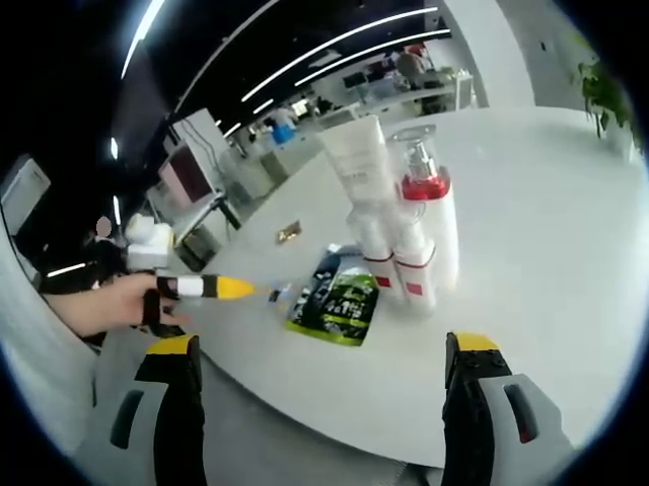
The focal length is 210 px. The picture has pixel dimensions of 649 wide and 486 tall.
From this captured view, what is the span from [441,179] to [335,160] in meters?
0.091

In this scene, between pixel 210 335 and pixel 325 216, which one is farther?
pixel 325 216

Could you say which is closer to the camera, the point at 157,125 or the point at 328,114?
the point at 157,125

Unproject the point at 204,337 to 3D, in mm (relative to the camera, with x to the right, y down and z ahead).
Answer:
(-223, 179, 338)

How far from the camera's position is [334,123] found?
188.6 centimetres

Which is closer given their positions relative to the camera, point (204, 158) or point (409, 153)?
point (409, 153)

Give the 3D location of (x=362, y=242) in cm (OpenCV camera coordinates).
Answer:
(3.4, -0.1, 17.8)

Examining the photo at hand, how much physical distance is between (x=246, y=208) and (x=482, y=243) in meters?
3.820

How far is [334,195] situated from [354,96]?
14.212 feet

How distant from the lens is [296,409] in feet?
0.572

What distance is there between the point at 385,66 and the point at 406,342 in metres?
4.725

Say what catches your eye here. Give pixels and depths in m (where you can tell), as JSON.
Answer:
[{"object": "table", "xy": [527, 233]}, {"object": "upright bottles", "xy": [411, 237], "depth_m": 0.142}]

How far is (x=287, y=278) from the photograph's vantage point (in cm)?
35.9

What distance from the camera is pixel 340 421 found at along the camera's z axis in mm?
148

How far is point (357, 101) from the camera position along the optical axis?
12.117ft

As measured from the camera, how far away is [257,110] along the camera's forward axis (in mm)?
4042

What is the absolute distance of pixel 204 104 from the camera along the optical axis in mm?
3427

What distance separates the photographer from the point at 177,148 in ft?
1.933
